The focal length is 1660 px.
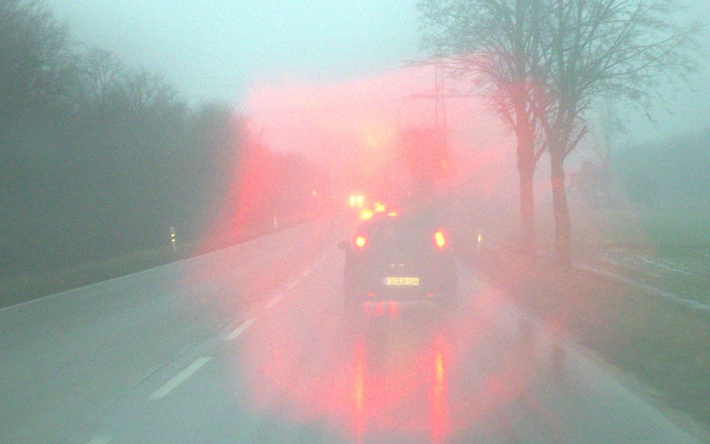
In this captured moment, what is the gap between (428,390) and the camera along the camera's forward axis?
22906mm

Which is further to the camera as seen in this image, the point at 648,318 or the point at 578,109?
the point at 578,109

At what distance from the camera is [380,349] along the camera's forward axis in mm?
22937

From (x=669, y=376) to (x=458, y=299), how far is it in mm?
7504

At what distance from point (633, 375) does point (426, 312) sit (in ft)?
24.2

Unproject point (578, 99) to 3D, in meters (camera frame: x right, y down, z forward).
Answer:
(5.91, -3.23, 43.90)

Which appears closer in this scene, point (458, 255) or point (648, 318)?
point (648, 318)

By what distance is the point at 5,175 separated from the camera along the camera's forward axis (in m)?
47.1

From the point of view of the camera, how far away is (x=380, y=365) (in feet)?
75.4

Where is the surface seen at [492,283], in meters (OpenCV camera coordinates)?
(1.90, 0.84, 22.87)

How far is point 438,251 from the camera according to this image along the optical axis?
2300 centimetres

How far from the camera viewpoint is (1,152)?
4685 centimetres

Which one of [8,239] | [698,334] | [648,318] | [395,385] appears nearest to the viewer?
[698,334]

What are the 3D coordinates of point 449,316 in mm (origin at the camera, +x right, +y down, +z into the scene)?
(1317, 1316, 23157)

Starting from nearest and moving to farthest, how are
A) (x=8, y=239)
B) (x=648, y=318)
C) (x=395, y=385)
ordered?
(x=648, y=318) → (x=395, y=385) → (x=8, y=239)

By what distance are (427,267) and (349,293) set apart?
3.75 feet

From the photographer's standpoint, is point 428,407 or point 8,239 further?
point 8,239

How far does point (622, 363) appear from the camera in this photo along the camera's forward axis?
16.9m

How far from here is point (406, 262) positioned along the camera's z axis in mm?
22901

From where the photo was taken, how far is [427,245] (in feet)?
75.4

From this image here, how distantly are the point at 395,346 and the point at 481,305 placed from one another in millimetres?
1318

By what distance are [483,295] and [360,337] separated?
180cm

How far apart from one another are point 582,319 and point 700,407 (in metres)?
9.87
